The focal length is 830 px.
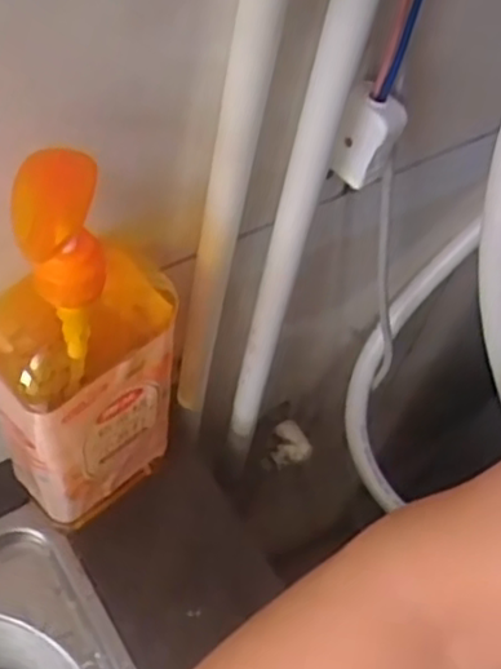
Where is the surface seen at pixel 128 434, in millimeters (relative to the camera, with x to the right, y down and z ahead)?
(-71, 58, 474)

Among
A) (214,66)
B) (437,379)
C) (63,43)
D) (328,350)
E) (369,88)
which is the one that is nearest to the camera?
(63,43)

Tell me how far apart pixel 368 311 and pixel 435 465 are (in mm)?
598

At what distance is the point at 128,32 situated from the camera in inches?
13.57

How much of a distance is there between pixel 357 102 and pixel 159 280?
0.451 feet

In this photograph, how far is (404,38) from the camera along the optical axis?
44.2 cm

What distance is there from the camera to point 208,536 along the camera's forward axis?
1.833ft

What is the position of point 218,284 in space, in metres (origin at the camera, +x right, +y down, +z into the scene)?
(-0.020, -0.029, 0.507)

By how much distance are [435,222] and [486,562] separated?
42.7cm

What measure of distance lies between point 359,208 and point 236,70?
234mm

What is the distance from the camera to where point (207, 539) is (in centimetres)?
55.7

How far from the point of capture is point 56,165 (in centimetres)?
33.7

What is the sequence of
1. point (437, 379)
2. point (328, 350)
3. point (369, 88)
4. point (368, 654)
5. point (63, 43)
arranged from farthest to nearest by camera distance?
point (437, 379), point (328, 350), point (369, 88), point (63, 43), point (368, 654)

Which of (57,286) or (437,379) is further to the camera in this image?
(437,379)

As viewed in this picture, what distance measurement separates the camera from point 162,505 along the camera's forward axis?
0.563 meters

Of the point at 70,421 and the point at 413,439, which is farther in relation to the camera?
the point at 413,439

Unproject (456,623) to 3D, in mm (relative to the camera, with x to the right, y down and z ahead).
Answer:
(71, 101, 294)

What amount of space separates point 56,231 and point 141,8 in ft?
0.305

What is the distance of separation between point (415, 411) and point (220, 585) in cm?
59.0

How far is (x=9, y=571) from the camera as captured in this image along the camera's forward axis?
0.539 meters

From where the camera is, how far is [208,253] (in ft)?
1.610

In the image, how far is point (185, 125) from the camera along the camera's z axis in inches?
15.67
